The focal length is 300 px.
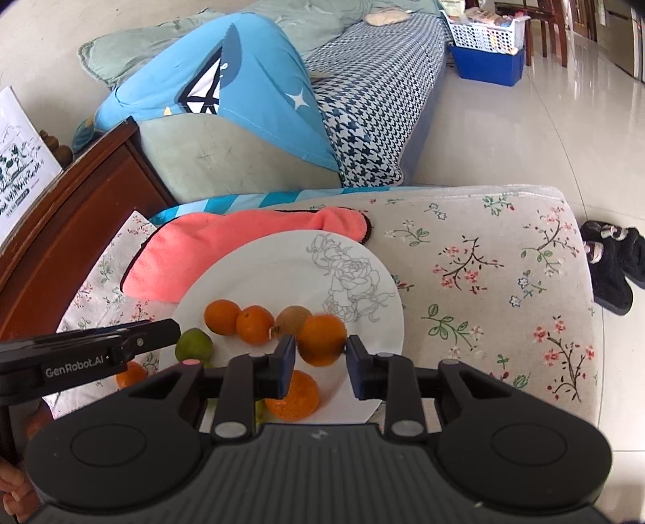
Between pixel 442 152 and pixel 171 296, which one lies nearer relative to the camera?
pixel 171 296

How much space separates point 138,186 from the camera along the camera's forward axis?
0.433 m

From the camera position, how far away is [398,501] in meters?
0.037

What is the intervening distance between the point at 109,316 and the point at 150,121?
29.5 centimetres

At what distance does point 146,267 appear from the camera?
31.5cm

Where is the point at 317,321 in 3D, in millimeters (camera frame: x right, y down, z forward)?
(0, 24, 143)

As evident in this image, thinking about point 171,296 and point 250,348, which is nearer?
point 250,348

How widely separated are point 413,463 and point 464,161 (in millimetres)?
969

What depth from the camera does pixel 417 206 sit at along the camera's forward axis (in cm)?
27.6

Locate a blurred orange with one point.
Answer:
[322, 339]

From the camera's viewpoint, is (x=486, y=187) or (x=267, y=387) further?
(x=486, y=187)

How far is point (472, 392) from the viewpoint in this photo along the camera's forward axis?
73mm

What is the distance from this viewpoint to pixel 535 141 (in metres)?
0.773

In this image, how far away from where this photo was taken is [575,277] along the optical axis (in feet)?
0.562

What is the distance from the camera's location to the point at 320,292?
241 millimetres

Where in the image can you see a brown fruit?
(294, 320)

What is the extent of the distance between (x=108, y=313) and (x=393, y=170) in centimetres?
50.7

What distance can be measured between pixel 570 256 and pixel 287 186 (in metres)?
0.333

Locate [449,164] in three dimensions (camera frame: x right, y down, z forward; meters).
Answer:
(0.409, -0.332, 0.828)
